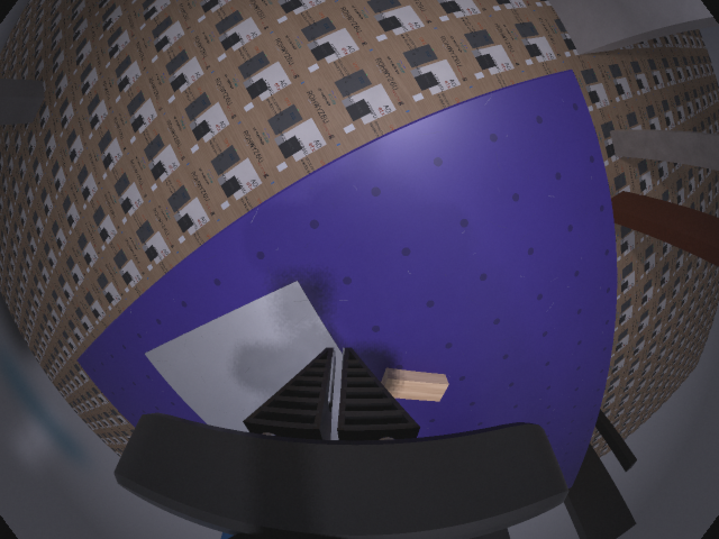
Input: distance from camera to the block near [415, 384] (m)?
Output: 0.273 metres
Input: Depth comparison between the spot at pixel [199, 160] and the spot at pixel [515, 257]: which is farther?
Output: the spot at pixel [199, 160]
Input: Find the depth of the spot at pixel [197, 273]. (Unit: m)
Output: 0.246 metres
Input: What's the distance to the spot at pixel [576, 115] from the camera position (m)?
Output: 0.184 metres
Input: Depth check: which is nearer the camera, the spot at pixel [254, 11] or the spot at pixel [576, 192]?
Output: the spot at pixel [576, 192]
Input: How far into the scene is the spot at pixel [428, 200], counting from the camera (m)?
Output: 0.222 metres
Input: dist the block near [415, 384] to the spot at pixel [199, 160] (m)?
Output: 1.158 metres
